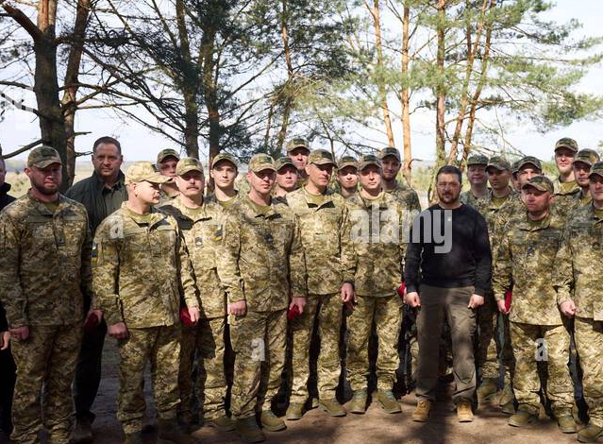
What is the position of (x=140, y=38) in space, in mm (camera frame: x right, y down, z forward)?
(-2728, -3166, 12337)

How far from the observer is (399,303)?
21.8 ft

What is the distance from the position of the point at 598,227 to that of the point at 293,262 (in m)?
2.81

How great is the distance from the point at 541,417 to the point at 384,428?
156 cm

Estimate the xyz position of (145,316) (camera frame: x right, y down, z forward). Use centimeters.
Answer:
(-123, 78, 552)

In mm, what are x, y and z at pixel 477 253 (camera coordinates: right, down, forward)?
(1725, 310, 6254)

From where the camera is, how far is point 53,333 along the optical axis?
5320mm

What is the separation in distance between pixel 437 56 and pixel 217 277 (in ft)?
50.6

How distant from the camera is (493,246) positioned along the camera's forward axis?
658 cm

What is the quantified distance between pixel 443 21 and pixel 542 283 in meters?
14.1

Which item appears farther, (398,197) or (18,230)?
(398,197)

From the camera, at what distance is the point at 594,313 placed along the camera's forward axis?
535cm

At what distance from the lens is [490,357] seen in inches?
266

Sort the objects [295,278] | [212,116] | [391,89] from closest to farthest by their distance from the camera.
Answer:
[295,278]
[212,116]
[391,89]

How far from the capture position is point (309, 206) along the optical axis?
6711 mm

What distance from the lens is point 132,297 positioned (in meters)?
5.55

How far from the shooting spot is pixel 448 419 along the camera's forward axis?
623cm

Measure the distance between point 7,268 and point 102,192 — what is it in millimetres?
1619

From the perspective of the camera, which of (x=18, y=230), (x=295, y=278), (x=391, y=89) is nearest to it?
(x=18, y=230)

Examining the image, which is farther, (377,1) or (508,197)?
(377,1)

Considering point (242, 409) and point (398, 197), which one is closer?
point (242, 409)

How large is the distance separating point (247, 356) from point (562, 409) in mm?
2981

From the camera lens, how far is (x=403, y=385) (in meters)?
7.40
